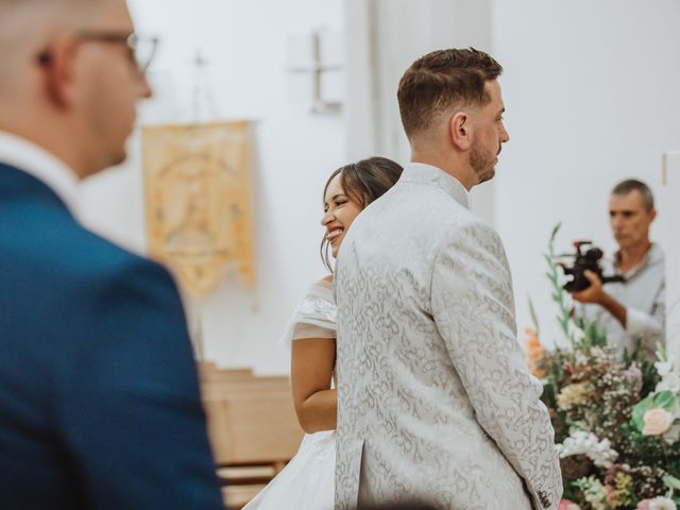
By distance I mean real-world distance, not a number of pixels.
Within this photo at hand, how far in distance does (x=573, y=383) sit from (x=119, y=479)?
9.18ft

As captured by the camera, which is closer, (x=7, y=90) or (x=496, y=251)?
(x=7, y=90)

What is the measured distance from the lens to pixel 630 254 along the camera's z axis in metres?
5.37

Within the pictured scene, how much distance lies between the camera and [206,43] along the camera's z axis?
10.6 meters

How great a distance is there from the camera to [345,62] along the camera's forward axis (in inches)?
205

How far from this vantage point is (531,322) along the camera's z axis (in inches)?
228

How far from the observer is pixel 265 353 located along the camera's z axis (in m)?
10.7

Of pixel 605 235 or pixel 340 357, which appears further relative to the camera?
pixel 605 235

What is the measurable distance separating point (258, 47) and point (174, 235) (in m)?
1.94

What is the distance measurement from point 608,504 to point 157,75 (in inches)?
310

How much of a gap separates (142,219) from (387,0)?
227 inches

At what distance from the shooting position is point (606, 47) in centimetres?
593

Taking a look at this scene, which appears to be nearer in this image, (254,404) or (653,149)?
(653,149)

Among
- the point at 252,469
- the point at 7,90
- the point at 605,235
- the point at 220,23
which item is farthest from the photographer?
the point at 220,23

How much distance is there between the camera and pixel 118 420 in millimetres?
936

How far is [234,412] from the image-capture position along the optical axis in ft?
26.7

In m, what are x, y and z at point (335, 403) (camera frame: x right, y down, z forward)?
(-0.01, 0.36, 2.78)

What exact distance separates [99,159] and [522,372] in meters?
1.32

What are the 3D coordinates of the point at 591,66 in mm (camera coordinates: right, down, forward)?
(1331, -999, 6004)

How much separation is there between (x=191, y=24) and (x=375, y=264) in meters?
8.79

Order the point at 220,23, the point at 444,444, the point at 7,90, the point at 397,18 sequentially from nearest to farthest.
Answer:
the point at 7,90
the point at 444,444
the point at 397,18
the point at 220,23

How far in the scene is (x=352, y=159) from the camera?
5.11 meters

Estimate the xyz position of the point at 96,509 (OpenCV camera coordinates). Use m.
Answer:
(-0.21, 0.22, 0.96)
